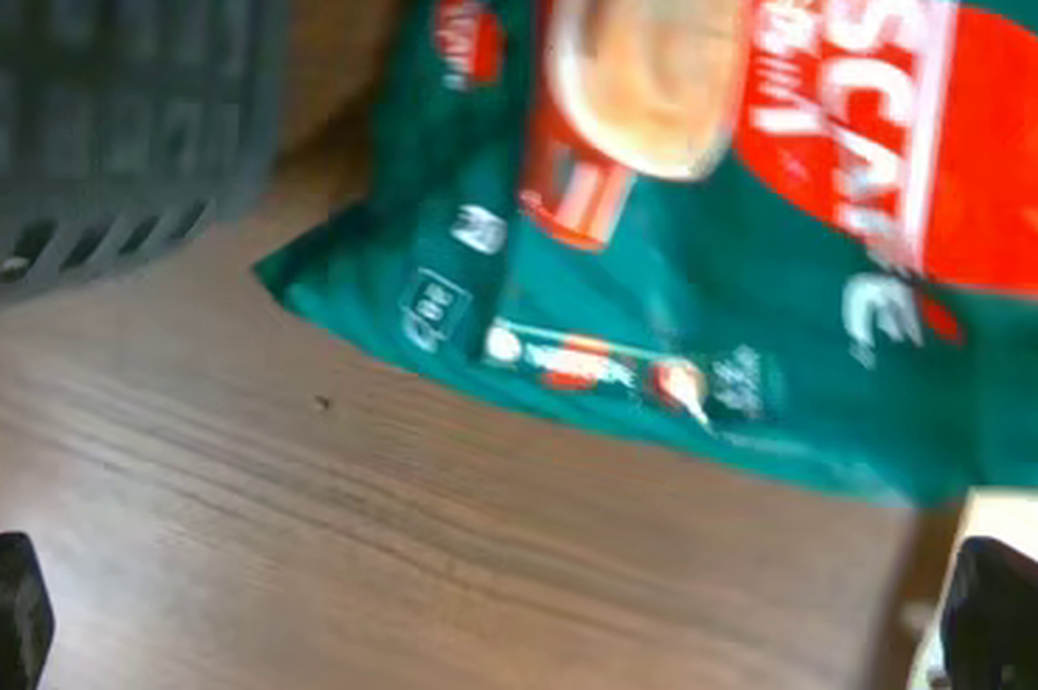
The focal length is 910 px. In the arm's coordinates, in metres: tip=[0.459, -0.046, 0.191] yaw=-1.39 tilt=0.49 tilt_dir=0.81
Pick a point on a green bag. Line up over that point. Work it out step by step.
Green bag: pixel (803, 65)
Where the gripper would land: (653, 383)
Error right in the image ≈ 0.031 m
Error up in the image ≈ 0.073 m
Image right, in the arm's axes = (cos(yaw), sin(yaw)) = (cos(-1.39), sin(-1.39)) = (0.180, -0.984)
Image up, in the arm's axes = (-sin(yaw), cos(yaw)) = (0.984, 0.180)
Move = error right × image right + error up × image up = 0.031 × (0.180, -0.984) + 0.073 × (0.984, 0.180) = (0.077, -0.017) m
Target = tip + move = (0.459, -0.046) + (0.077, -0.017) = (0.536, -0.063) m
Length of the move = √(0.077² + (-0.017)²) = 0.079 m
Already lined up (within 0.02 m)? 0.079 ≥ 0.02, so no
